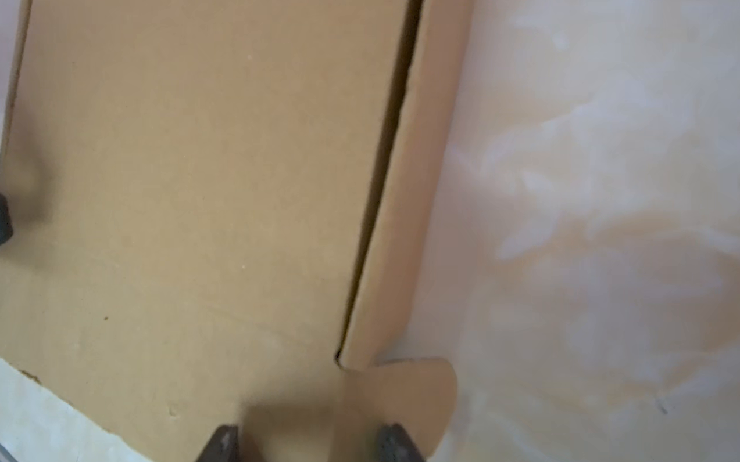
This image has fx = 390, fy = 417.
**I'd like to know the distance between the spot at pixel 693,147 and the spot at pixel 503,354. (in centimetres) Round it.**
The spot at pixel 693,147 and the spot at pixel 503,354 sit about 7 cm from each other.

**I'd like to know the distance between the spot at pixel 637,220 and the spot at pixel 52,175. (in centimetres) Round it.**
The spot at pixel 637,220 and the spot at pixel 52,175 sit about 18 cm from each other.

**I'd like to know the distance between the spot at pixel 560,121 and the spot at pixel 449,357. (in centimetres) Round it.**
The spot at pixel 560,121 and the spot at pixel 449,357 sit about 7 cm from each other.

